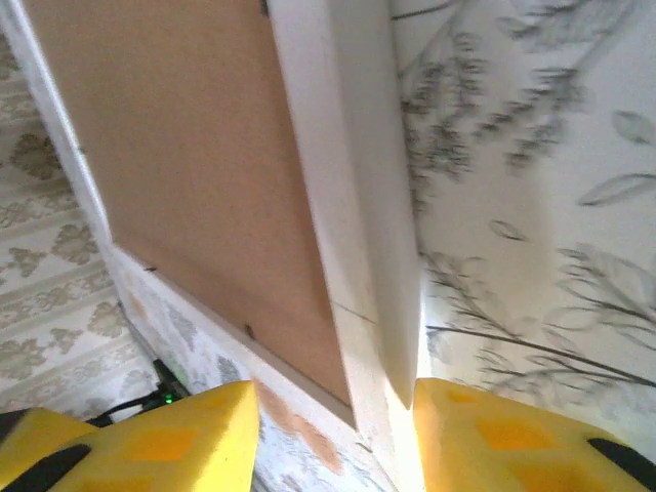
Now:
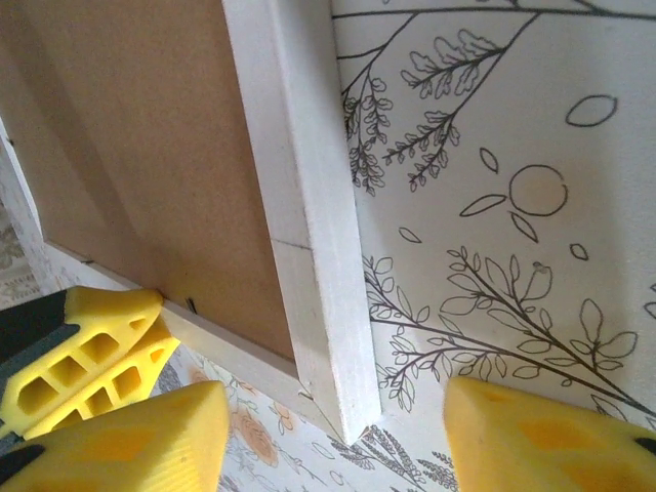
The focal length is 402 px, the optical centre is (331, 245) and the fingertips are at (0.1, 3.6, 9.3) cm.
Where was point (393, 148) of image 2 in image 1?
[485, 121]
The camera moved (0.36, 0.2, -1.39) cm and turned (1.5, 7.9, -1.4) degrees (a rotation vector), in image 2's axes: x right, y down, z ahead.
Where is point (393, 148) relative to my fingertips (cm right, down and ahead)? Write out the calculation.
Match in image 1: (485, 121)
Lens distortion: small
Corrected for the turn = (485, 121) rotated by (-1.5, -7.9, 1.4) degrees = (426, 140)
Parallax in x = 426 - 393 = 33 px
Pixels from centre = 426 - 331 = 95 px
Depth = (focal length * move right - pixels from centre * move ahead) / parallax = (402 * 0.36 - 95 * (-1.39)) / 33 = (144.72 - (-132.05)) / 33 = 276.77 / 33 = 8.4 cm
Right of the camera = (x - centre x) * depth / focal length = (393 - 331) * 8.4 / 402 = 1.3 cm
Down from the camera = (y - centre y) * depth / focal length = (148 - 245) * 8.4 / 402 = -2.0 cm
From the fingertips = (right, down, depth) - fingertips = (1.3, -2.0, 8.4) - (0.1, 3.6, 9.3) = (1.2, -5.6, -0.9) cm
Between the fingers? no
